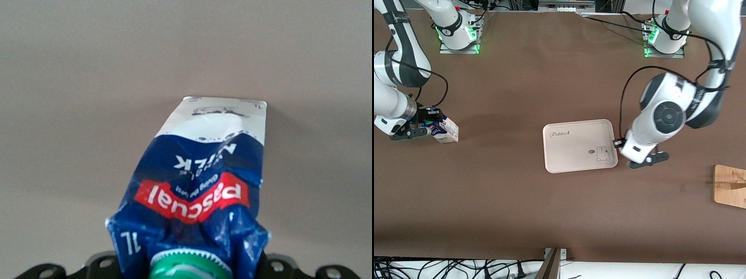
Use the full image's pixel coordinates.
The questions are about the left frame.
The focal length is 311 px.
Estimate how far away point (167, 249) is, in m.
0.104
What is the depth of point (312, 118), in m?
0.271
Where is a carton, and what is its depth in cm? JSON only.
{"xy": [198, 190], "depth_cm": 12.9}
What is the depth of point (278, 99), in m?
0.268
